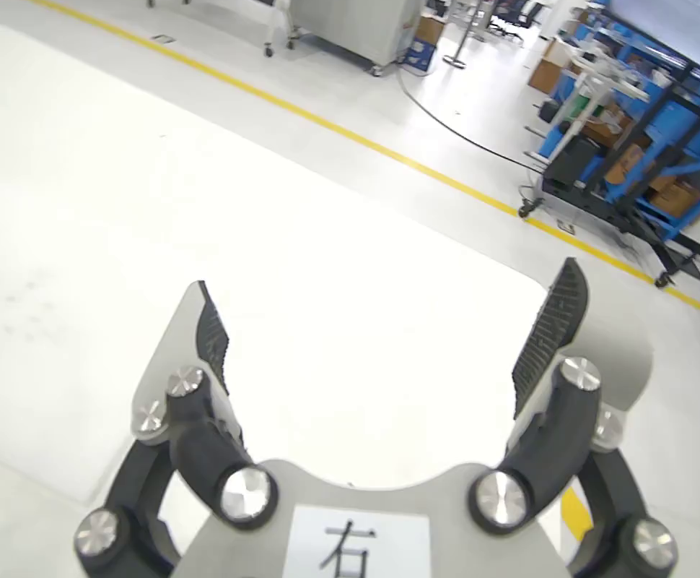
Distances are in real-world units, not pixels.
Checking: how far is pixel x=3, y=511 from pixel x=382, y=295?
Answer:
approx. 33.4 centimetres
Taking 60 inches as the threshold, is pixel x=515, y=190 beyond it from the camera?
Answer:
yes
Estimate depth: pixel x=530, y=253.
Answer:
approx. 189.5 centimetres
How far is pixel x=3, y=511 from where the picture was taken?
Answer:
approx. 20.5 centimetres
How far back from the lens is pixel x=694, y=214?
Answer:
approx. 227.7 centimetres
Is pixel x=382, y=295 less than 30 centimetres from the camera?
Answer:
no
